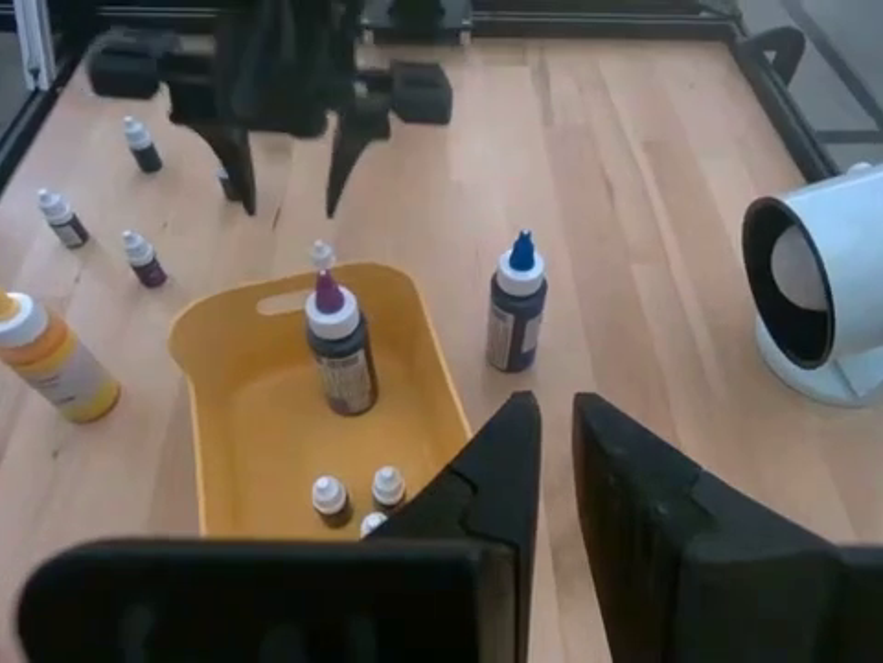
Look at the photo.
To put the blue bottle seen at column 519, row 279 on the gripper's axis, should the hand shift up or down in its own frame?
down
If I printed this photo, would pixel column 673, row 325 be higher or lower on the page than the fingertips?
higher
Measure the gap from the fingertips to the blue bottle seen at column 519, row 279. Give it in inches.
9.6
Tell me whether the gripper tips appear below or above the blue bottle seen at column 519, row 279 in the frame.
below
